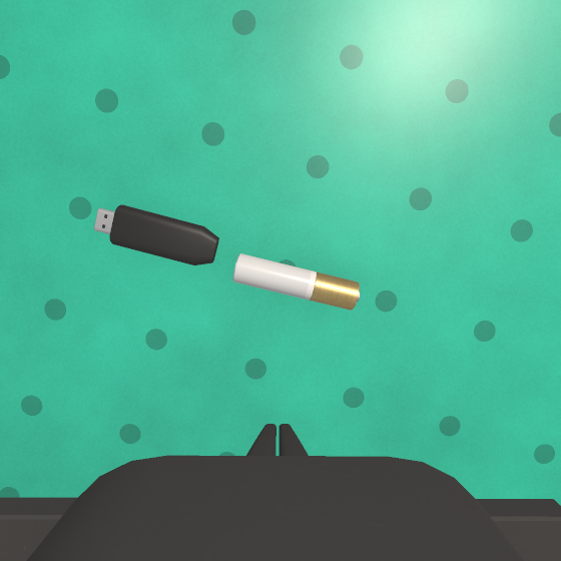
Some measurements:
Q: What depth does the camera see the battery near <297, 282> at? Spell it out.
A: Thirteen centimetres.
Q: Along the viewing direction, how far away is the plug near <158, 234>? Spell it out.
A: Thirteen centimetres.
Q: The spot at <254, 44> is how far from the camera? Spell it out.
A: Thirteen centimetres.
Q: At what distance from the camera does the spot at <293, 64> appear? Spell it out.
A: Thirteen centimetres.
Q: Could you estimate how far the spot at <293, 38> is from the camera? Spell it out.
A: Thirteen centimetres.
